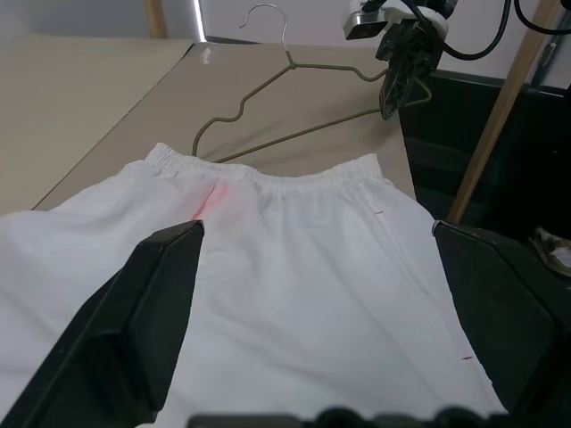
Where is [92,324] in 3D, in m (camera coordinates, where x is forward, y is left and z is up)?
(0.061, 0.034, -0.019)

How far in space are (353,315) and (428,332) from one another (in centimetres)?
5.5

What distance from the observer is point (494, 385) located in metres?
0.08

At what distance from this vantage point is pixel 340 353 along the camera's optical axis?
0.24 metres

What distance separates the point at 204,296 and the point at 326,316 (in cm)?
9.5

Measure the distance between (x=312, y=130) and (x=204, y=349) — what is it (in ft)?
1.07

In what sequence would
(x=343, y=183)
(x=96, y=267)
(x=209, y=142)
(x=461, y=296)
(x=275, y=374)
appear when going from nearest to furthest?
(x=461, y=296) → (x=275, y=374) → (x=96, y=267) → (x=343, y=183) → (x=209, y=142)

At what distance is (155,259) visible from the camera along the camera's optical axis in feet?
0.24

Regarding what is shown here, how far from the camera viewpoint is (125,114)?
1.743ft

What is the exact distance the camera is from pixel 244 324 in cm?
25.5

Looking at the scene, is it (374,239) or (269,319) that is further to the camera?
(374,239)

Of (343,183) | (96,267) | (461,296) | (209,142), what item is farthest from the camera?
(209,142)

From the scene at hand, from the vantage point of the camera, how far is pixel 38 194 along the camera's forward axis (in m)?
0.40

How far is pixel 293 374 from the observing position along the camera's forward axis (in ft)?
0.75

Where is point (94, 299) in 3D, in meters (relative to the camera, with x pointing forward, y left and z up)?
(0.065, 0.036, -0.016)

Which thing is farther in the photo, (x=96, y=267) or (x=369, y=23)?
(x=369, y=23)

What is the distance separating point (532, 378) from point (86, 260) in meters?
0.32

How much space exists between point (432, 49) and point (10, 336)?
1.552 ft

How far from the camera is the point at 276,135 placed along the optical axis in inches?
18.58

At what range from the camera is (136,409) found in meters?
0.07

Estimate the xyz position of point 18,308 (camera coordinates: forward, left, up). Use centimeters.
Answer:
(26.4, 20.3, -7.2)

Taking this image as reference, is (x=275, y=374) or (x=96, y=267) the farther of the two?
(x=96, y=267)

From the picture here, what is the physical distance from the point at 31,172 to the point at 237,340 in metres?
0.36
